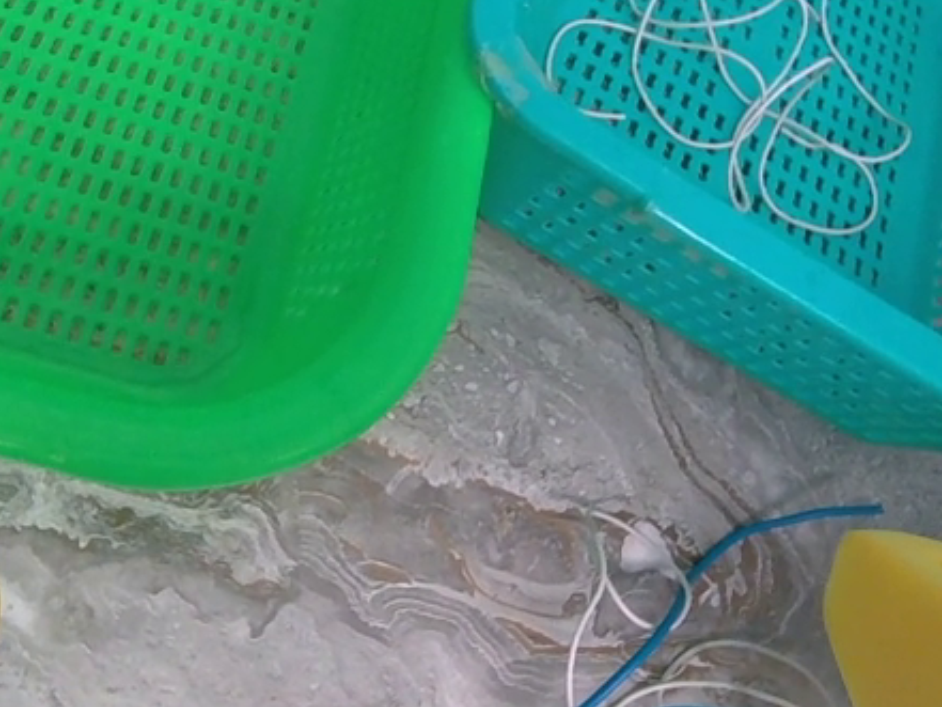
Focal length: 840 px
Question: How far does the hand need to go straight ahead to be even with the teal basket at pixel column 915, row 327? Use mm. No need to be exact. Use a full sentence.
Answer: The forward offset of the teal basket at pixel column 915, row 327 from the gripper's fingertips along the gripper's axis is 122mm.

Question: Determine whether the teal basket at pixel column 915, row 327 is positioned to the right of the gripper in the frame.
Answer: Yep

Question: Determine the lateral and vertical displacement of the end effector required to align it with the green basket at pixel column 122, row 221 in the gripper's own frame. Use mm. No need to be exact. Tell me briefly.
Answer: Go 92mm to the left and 32mm down.

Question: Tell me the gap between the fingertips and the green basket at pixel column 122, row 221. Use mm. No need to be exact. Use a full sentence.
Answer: The green basket at pixel column 122, row 221 lies roughly 205mm from the fingertips.

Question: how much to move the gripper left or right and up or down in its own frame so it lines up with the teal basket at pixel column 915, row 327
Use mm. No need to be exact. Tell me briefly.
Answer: The gripper should go 133mm to the right and 37mm down.

